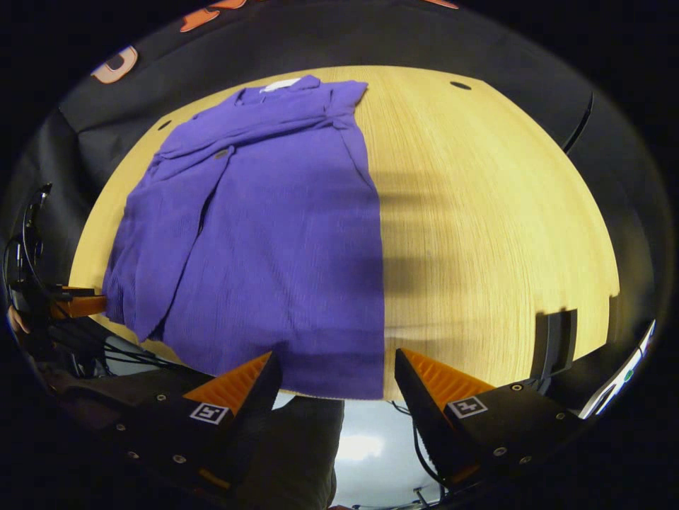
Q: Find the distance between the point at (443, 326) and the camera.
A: 15.6 centimeters, roughly.
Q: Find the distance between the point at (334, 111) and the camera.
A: 26.8 centimeters, roughly.
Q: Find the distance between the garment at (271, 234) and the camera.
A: 19.2 centimeters, roughly.
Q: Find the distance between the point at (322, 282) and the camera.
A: 17.4 centimeters, roughly.
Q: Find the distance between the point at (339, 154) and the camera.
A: 22.6 centimeters, roughly.
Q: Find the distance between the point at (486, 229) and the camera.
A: 18.0 centimeters, roughly.
